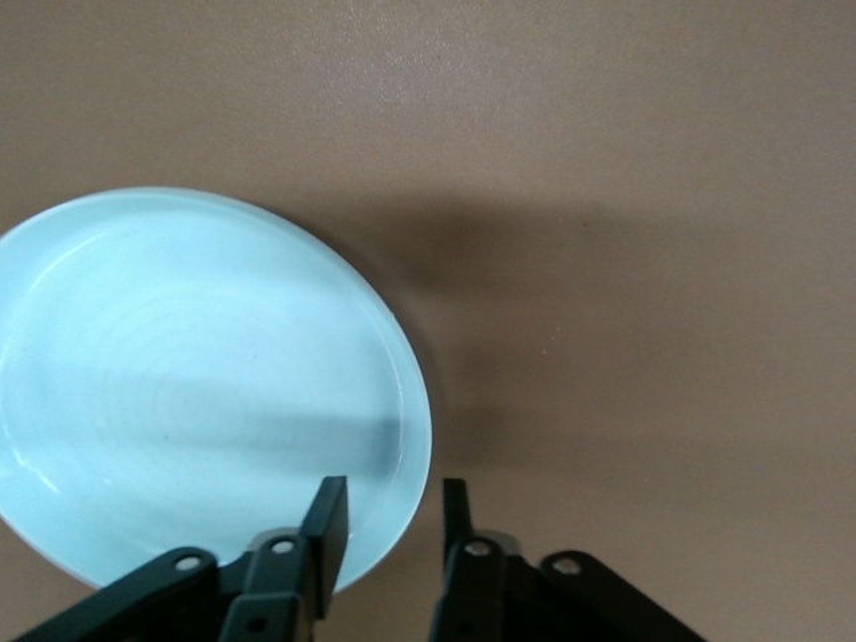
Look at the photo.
How far is the plate located at (201, 364) from me, looking through this camera?
207 mm
The plate located at (201, 364) — how much sideways and how much up or down to line up?
81 mm left / 38 mm up
